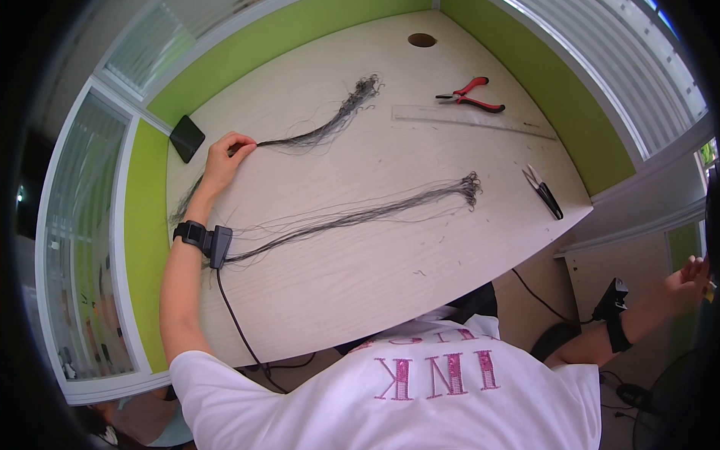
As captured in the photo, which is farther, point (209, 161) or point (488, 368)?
point (209, 161)

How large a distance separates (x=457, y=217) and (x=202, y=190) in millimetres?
383

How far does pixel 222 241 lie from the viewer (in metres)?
0.327

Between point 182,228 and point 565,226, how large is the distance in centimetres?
59.5

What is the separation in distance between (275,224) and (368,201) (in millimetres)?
146

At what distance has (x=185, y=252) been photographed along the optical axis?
0.882 ft

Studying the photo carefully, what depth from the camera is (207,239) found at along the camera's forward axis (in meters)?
0.310

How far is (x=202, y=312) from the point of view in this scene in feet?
1.103

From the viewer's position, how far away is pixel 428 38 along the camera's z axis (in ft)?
1.205

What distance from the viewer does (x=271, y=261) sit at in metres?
0.330

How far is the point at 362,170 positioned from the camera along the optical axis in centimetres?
33.4

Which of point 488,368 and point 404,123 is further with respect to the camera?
point 404,123

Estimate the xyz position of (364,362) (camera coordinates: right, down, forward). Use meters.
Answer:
(0.003, 0.152, 0.227)

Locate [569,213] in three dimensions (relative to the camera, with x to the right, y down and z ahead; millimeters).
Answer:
(337, -18, 263)

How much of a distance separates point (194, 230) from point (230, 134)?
17.5 cm

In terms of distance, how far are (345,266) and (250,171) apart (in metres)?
0.230

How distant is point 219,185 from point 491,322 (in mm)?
562

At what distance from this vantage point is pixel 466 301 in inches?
17.24

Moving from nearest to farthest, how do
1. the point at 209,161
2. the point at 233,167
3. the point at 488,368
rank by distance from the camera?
1. the point at 488,368
2. the point at 209,161
3. the point at 233,167

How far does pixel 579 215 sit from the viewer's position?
0.261 meters

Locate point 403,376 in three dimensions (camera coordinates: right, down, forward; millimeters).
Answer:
(44, 162, 207)

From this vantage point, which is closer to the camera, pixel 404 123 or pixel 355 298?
pixel 355 298

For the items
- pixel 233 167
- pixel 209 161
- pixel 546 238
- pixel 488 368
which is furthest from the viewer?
pixel 233 167
